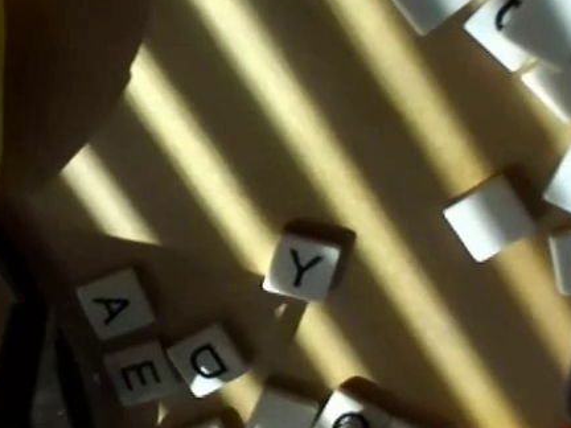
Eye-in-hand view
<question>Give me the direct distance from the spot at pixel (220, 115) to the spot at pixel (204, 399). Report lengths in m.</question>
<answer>Straight line: 0.092 m.</answer>
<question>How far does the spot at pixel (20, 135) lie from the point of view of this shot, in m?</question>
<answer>About 0.279 m from the camera.</answer>
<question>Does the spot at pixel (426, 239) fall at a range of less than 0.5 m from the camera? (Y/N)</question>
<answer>Y</answer>
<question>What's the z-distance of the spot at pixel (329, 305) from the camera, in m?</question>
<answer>Close to 0.296 m.</answer>
